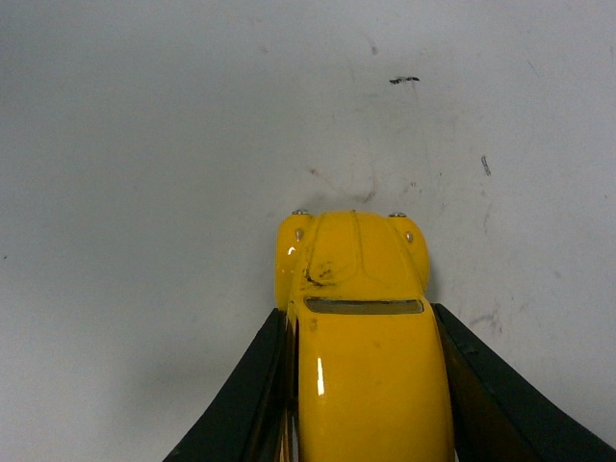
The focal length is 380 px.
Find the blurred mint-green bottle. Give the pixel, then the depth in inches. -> not found
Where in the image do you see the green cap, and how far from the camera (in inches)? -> can't see any green cap
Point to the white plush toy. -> not found
